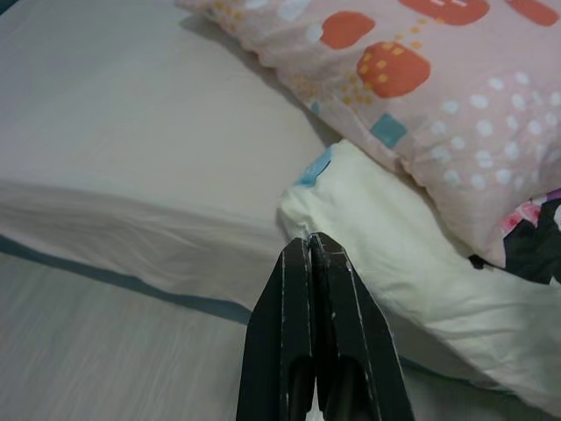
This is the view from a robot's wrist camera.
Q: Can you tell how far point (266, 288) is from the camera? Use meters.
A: 0.085 m
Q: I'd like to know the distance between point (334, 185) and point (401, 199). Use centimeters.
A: 7.3 cm
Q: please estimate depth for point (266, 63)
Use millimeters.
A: 532 mm
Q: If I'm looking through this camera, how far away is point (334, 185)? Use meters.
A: 0.373 m
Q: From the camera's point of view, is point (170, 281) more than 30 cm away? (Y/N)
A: Y
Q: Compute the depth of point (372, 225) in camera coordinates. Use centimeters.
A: 35.9 cm
